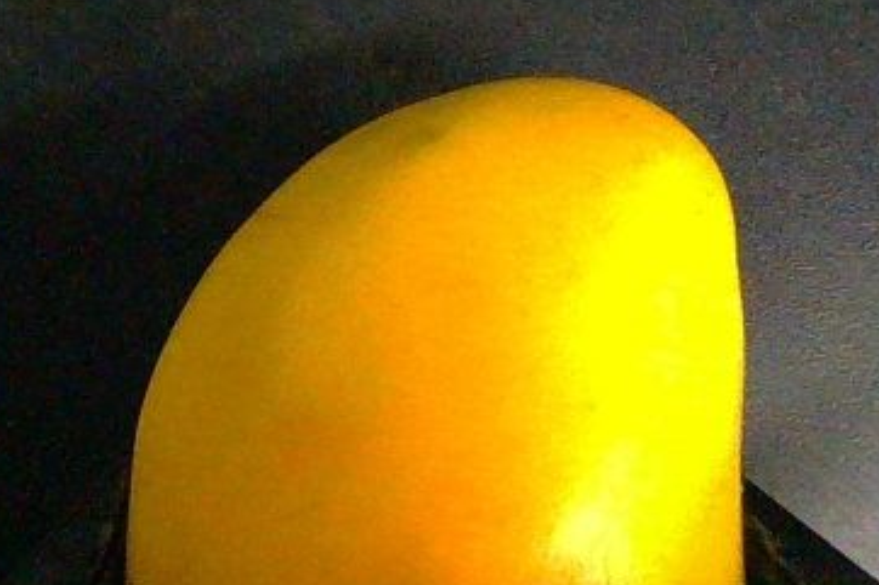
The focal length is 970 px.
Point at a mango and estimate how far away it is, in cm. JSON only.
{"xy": [440, 481], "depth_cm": 6.7}
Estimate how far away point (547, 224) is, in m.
0.073
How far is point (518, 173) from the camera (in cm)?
7.5
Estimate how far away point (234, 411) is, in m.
0.074
